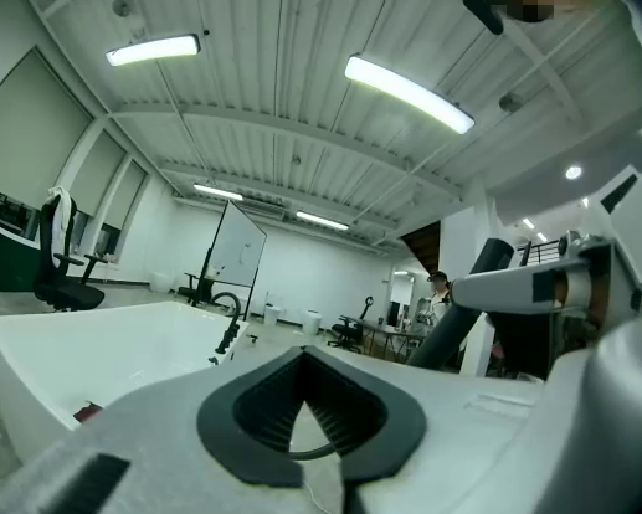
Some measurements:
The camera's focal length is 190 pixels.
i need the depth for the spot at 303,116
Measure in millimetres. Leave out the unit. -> 1925
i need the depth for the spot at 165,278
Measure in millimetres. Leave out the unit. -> 3620
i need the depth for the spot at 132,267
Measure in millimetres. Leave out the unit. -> 3078
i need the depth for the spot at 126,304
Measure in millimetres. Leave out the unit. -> 2045
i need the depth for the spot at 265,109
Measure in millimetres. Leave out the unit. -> 1860
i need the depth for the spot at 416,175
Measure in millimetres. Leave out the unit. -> 2285
